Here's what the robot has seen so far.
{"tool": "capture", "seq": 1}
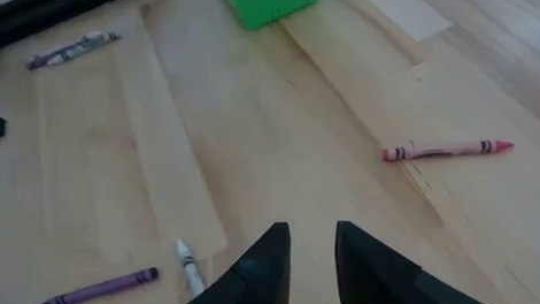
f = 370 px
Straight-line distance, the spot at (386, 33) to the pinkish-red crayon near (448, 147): 5.8 inches.
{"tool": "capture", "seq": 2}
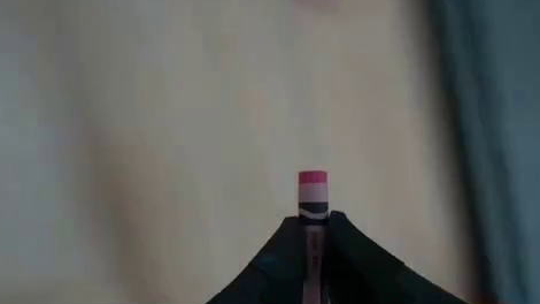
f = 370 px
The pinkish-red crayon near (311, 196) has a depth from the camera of 4.0 inches.
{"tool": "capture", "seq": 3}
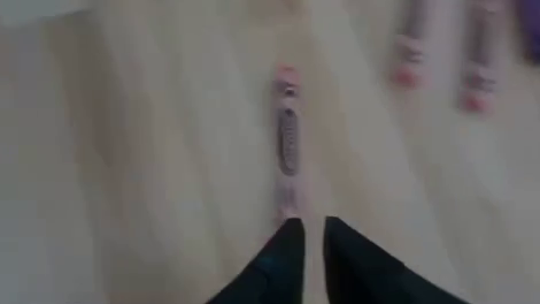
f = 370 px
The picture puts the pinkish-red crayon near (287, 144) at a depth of 6.7 inches.
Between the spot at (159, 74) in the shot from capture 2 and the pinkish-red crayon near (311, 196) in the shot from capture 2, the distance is 6.9 inches.
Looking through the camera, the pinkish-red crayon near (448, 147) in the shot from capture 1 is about 10.8 inches away.
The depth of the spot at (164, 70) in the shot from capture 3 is 7.0 inches.
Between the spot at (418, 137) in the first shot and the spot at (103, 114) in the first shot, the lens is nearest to the spot at (418, 137) in the first shot.
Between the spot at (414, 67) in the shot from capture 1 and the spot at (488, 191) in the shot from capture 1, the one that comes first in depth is the spot at (488, 191) in the shot from capture 1.
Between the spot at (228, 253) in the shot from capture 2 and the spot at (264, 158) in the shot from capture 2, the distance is 2.8 inches.
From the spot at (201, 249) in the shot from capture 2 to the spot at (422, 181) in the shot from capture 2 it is 7.4 inches.
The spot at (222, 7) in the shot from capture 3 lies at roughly 7.3 inches from the camera.
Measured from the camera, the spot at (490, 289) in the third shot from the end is 8.5 inches away.
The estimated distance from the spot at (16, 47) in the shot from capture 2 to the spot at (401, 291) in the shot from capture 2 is 9.6 inches.
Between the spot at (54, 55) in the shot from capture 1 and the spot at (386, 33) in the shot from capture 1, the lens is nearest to the spot at (386, 33) in the shot from capture 1.
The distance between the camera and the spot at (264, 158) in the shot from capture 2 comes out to 10.4 inches.
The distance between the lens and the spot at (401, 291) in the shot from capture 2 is 2.4 inches.
